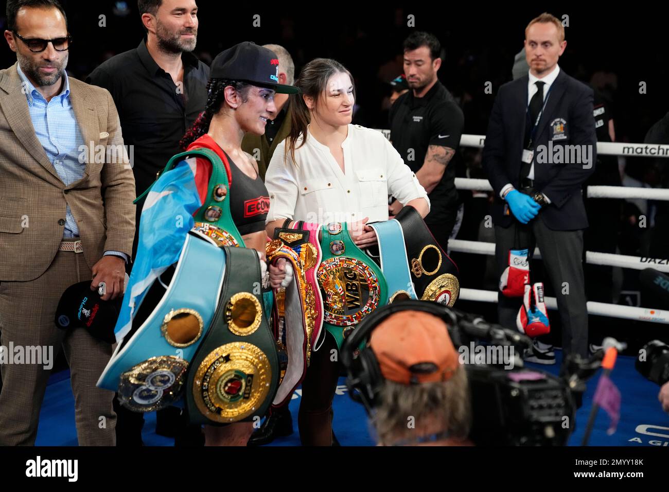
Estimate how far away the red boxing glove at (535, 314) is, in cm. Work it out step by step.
Opposite edges: (526, 284), (536, 337)
True size ~ 27.1 cm
Apparent size = sqrt((536 - 526)**2 + (337 - 284)**2) = 54 px
Focal length ~ 750 px
Distance = focal length * true size / apparent size = 750 * 27.1 / 54 = 376.4 cm
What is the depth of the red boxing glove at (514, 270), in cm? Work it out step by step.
Opposite edges: (514, 249), (514, 297)
True size ~ 25.0 cm
Apparent size = 297 - 249 = 48 px
Distance = focal length * true size / apparent size = 750 * 25.0 / 48 = 390.6 cm
